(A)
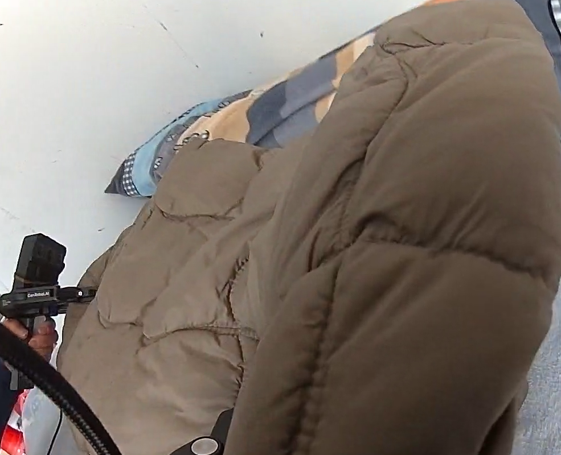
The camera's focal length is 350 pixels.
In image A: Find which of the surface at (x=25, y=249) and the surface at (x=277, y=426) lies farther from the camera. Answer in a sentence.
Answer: As for the surface at (x=25, y=249) and the surface at (x=277, y=426), the farther away is the surface at (x=25, y=249).
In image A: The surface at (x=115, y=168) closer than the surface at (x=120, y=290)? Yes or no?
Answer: no
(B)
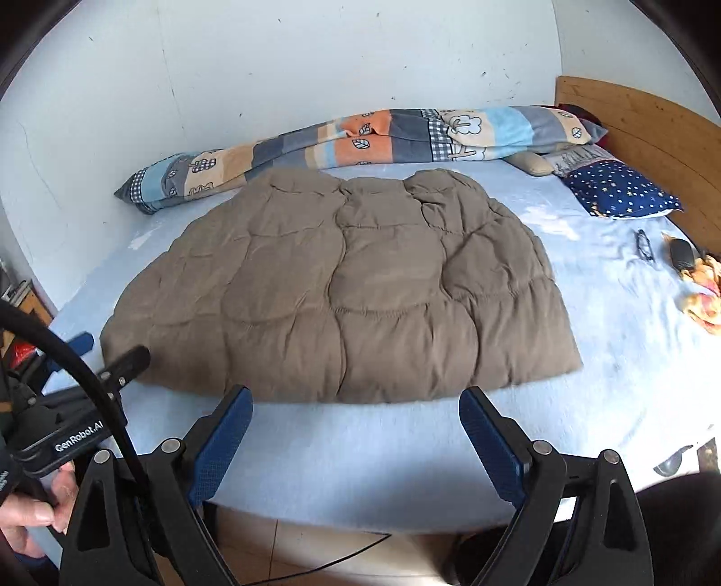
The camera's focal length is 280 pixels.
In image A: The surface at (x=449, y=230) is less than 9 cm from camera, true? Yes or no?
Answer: yes
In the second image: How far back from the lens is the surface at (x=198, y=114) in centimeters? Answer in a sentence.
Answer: Along the camera's viewing axis, the surface at (x=198, y=114) is 97.9 cm out.
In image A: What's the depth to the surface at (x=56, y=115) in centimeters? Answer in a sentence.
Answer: The camera is separated from the surface at (x=56, y=115) by 93.2 cm.
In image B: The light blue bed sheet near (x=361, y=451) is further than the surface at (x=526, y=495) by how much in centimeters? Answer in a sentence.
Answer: Subtracting the depth of the surface at (x=526, y=495) from that of the light blue bed sheet near (x=361, y=451) gives 16.0 cm.
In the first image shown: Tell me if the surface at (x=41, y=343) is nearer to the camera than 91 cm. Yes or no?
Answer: yes
